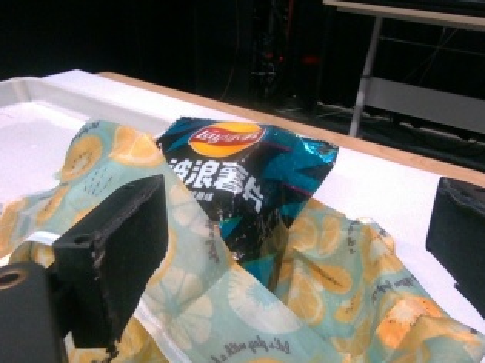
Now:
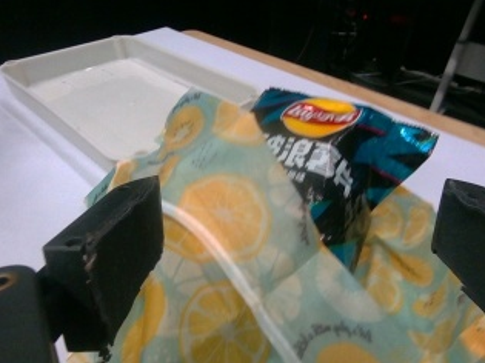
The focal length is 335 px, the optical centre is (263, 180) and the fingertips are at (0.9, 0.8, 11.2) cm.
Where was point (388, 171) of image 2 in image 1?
[298, 185]
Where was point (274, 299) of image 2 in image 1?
[182, 323]
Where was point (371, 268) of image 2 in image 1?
[292, 282]
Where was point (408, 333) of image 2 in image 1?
[331, 340]
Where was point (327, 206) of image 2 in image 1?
[237, 223]
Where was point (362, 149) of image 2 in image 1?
[271, 166]
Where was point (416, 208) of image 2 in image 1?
[328, 217]
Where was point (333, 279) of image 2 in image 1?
[247, 294]
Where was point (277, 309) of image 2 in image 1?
[185, 334]
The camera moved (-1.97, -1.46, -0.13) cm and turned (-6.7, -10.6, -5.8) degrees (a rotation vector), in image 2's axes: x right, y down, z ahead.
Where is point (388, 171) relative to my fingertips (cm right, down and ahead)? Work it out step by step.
Match in image 1: (298, 185)
Lens distortion: small
Without the rotation = (298, 185) rotated by (6.7, 10.6, 5.8) degrees = (364, 152)
Parallax in x = 364 - 388 = -24 px
Pixels from centre = 364 - 263 = 101 px
Depth = (focal length * move right - pixels from centre * move ahead) / parallax = (335 * (-1.97) - 101 * (-0.13)) / (-24) = (-659.95 - (-13.13)) / (-24) = -646.82 / (-24) = 27.0 cm
Right of the camera = (x - centre x) * depth / focal length = (388 - 263) * 27.0 / 335 = 10.1 cm
Down from the camera = (y - centre y) * depth / focal length = (171 - 180) * 27.0 / 335 = -0.7 cm
From the fingertips = (right, down, depth) - fingertips = (10.1, -0.7, 27.0) - (0.9, 0.8, 11.2) = (9.2, -1.5, 15.8) cm
If I closed now, would that point be between the fingertips? no
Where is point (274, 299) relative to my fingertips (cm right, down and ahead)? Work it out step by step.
Match in image 1: (182, 323)
Lens distortion: small
Without the rotation = (182, 323) rotated by (6.7, 10.6, 5.8) degrees = (236, 270)
Parallax in x = 236 - 274 = -38 px
Pixels from centre = 236 - 263 = -27 px
Depth = (focal length * move right - pixels from centre * move ahead) / parallax = (335 * (-1.97) - (-27) * (-0.13)) / (-38) = (-659.95 - 3.51) / (-38) = -663.46 / (-38) = 17.5 cm
Right of the camera = (x - centre x) * depth / focal length = (274 - 263) * 17.5 / 335 = 0.6 cm
Down from the camera = (y - centre y) * depth / focal length = (299 - 180) * 17.5 / 335 = 6.2 cm
From the fingertips = (right, down, depth) - fingertips = (0.6, 6.2, 17.5) - (0.9, 0.8, 11.2) = (-0.3, 5.4, 6.3) cm
If I closed now, would that point be between the fingertips? no
